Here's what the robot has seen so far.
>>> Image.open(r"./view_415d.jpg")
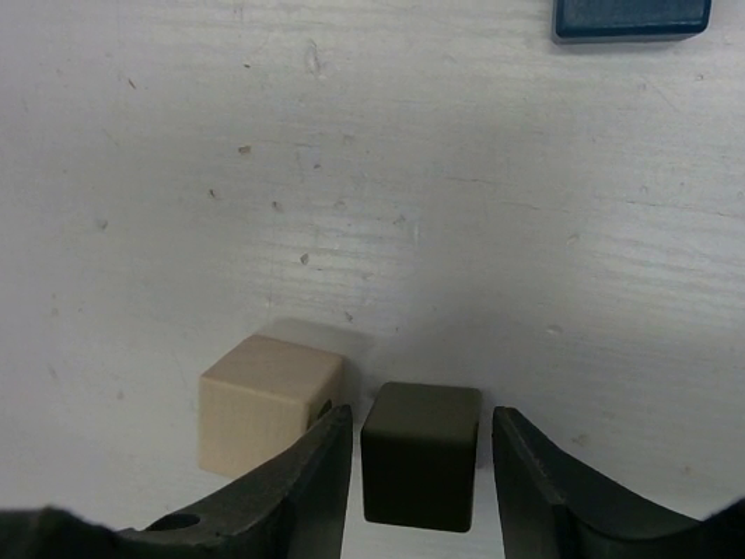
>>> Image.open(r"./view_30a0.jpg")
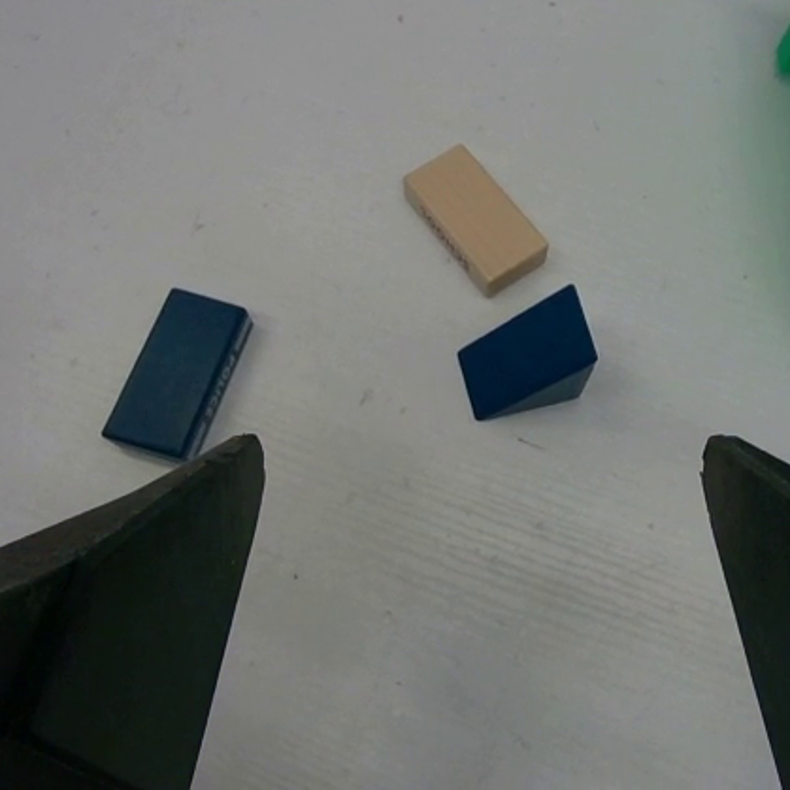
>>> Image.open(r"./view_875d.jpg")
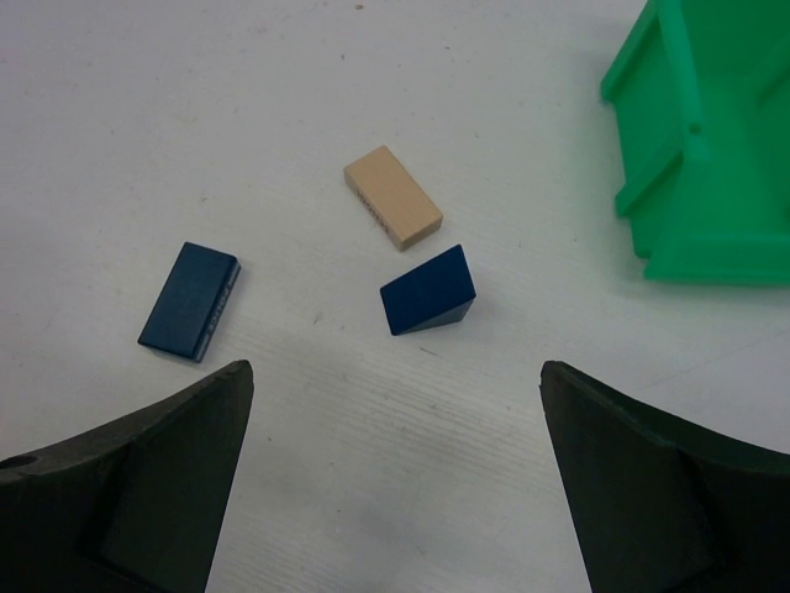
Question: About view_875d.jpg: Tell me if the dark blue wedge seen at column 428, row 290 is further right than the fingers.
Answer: yes

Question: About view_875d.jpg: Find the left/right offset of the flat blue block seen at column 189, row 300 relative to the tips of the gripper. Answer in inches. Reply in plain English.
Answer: I need to move sideways to line up with the flat blue block seen at column 189, row 300, and the move is 4.3 inches to the left.

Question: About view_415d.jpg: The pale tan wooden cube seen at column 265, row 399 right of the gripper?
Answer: no

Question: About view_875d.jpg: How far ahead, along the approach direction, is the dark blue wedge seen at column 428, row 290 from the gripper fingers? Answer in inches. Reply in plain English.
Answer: Depth-wise, along the approach, the dark blue wedge seen at column 428, row 290 lies in front of the fingers by 3.2 inches.

